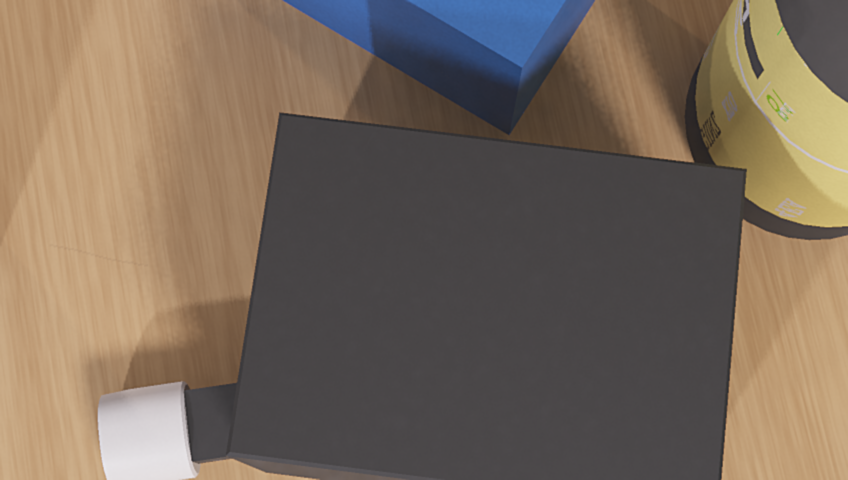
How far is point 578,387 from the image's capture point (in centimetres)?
26.3

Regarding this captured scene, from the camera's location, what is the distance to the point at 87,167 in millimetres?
341

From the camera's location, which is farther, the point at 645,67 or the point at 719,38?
the point at 645,67

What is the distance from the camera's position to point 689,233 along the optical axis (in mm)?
269

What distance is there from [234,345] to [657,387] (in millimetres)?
113

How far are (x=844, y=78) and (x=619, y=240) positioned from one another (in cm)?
5.2

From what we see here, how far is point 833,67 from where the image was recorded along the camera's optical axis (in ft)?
0.80

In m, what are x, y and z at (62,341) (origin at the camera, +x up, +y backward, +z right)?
(-0.024, -0.332, -0.086)

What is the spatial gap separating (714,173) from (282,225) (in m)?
0.09

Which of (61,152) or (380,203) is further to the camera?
(61,152)

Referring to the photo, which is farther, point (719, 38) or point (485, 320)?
point (719, 38)

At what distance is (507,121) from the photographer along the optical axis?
0.33 metres

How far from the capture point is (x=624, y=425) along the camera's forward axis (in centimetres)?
26.1

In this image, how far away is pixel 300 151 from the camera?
0.27 m

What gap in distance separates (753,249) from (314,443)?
0.13 meters

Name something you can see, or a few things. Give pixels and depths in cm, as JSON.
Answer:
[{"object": "plug", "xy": [164, 430], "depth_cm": 30.9}]

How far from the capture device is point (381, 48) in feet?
1.11

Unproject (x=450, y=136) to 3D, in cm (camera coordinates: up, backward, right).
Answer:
(2.0, -27.3, 0.5)
